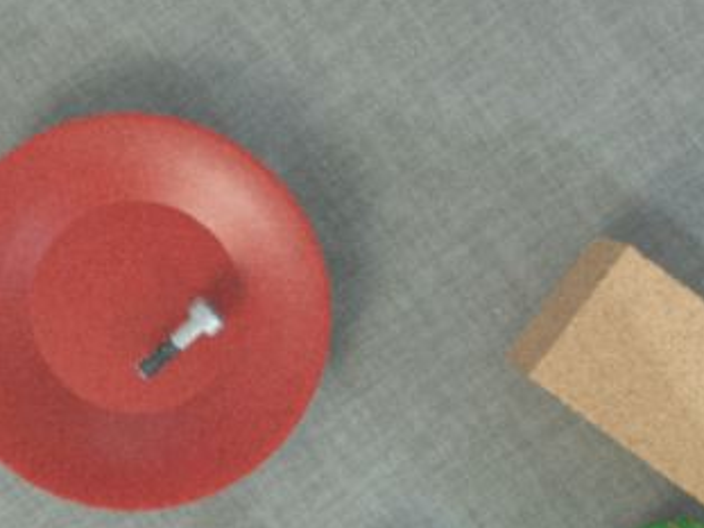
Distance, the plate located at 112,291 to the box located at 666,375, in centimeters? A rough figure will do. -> About 21 cm, straight-line.
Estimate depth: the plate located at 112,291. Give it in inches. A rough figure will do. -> Its depth is about 14 in.
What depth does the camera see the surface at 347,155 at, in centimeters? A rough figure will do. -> Its depth is about 36 cm.
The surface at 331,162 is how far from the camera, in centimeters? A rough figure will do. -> 36 cm or so.
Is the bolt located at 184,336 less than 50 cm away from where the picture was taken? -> yes
